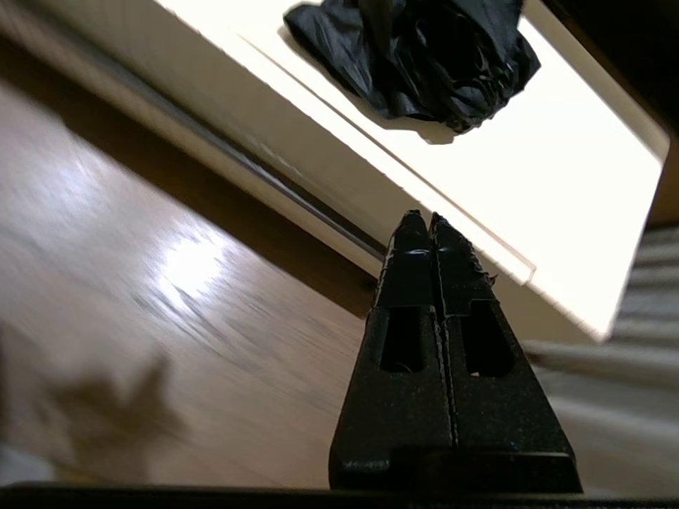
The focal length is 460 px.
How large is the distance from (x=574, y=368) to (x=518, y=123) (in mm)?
546

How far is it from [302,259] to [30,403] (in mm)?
439

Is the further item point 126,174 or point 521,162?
point 126,174

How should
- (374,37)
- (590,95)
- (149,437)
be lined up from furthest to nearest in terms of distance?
(149,437)
(590,95)
(374,37)

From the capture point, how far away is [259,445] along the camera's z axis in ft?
2.465

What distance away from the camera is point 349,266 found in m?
0.860

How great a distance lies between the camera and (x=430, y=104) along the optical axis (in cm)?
37.5

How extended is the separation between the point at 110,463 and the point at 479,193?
24.99 inches

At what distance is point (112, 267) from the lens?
72.9 centimetres

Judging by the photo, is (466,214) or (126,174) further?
(126,174)

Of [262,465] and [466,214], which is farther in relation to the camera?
[262,465]

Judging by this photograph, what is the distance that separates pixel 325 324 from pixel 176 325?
0.244m

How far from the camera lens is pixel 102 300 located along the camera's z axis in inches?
28.30

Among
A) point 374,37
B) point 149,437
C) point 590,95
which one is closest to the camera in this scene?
point 374,37

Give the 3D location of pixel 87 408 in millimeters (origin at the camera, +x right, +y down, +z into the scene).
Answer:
(-357, 221, 689)

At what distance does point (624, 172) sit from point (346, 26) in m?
0.373

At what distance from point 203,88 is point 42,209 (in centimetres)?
41.8

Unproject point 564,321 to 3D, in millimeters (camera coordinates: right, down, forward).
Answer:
(246, 73, 476)

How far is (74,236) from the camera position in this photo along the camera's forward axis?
0.719 metres

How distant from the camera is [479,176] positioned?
1.446 feet

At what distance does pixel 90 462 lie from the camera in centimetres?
67.9

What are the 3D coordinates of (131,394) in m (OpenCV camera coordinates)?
(-0.305, 0.208, 0.709)

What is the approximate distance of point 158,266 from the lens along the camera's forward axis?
75.0 cm
